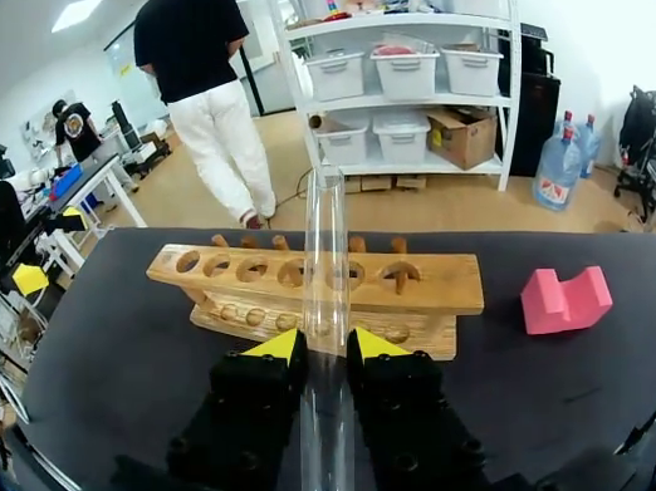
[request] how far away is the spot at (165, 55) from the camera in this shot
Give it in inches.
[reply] Measured from the camera, the spot at (165, 55) is 29.5 in away.
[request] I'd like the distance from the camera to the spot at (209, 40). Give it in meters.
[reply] Seen from the camera, the spot at (209, 40) lies at a depth of 0.789 m.
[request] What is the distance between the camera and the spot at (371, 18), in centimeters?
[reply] The spot at (371, 18) lies at roughly 84.4 cm from the camera.
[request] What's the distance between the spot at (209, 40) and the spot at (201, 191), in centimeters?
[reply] The spot at (209, 40) and the spot at (201, 191) sit about 155.6 cm from each other.
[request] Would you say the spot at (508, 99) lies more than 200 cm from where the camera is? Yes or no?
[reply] no
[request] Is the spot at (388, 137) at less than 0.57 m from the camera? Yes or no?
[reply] no
